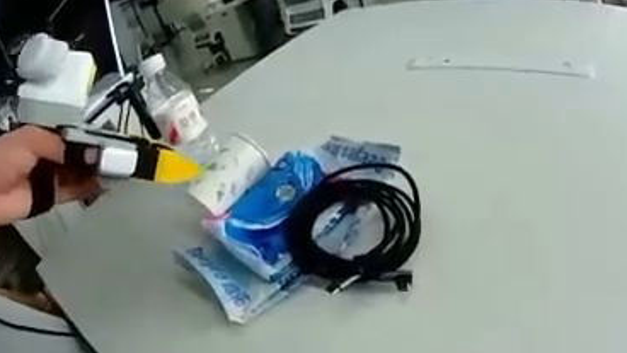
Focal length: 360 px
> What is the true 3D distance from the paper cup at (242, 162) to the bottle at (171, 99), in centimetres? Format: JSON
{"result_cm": 13.4}
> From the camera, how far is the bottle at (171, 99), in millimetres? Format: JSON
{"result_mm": 375}
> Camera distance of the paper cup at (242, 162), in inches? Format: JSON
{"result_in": 13.7}
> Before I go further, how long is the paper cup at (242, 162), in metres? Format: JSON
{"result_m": 0.082}
